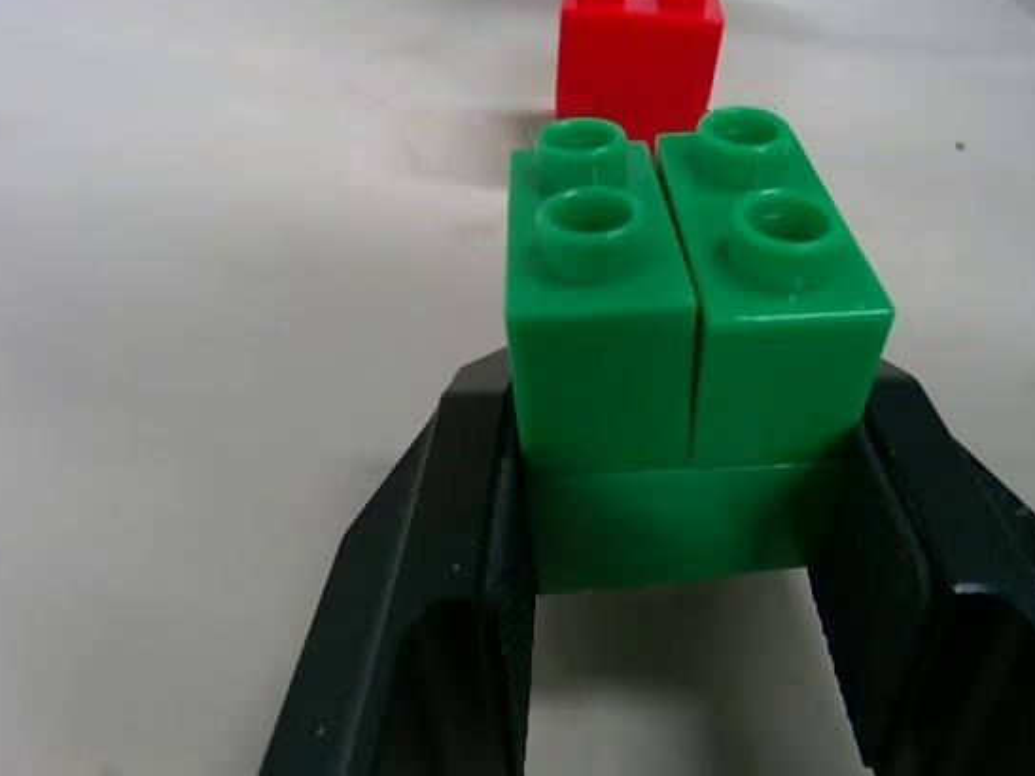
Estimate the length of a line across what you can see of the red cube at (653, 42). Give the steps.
Real size ≈ 3.2 cm
Endpoints: (561, 34), (717, 48)
Apparent size = √((717 - 561)² + (48 - 34)²) = 157 px
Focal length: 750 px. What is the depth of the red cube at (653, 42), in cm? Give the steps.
Distance = focal length × real size / apparent size = 750 × 3.2 / 157 = 15.3 cm
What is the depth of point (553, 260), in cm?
6.7
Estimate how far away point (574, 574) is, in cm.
8.3
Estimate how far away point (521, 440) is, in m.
0.072
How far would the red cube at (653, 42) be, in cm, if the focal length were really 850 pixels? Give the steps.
Distance = focal length × real size / apparent size = 850 × 3.2 / 157 = 17.3 cm
